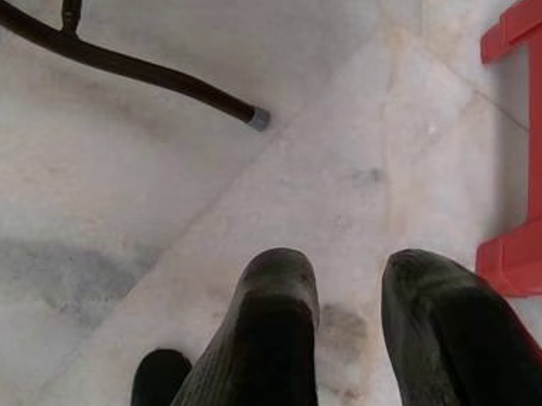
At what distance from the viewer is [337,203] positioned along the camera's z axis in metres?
0.69

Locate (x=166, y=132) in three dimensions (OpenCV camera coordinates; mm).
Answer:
(-125, -84, 694)

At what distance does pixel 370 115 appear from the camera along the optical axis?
2.359 ft

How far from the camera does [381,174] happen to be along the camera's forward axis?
705mm

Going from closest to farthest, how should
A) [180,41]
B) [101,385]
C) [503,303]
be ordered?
[503,303], [101,385], [180,41]

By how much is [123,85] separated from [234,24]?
15.9 cm

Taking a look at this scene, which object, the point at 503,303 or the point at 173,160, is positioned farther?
the point at 173,160

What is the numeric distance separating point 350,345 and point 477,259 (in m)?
0.19

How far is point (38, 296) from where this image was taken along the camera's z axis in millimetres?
647

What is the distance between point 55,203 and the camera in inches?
26.36

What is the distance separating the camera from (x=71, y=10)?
1.844ft

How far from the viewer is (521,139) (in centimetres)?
72.4

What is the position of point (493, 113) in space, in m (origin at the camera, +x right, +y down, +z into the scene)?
(0.281, -0.112, 0.729)

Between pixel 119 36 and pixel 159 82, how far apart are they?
163mm

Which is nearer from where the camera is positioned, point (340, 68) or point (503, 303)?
point (503, 303)

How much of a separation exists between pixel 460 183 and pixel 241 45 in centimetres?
32.2

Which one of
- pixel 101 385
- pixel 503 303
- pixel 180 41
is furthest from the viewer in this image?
pixel 180 41

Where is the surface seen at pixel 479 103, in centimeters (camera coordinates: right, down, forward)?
(26.4, -12.4, 73.1)

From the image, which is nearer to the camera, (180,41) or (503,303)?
(503,303)

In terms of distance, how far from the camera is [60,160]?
680 mm

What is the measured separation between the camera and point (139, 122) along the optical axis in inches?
27.34

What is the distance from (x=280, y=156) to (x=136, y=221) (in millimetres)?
189

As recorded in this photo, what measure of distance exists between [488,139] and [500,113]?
38 mm
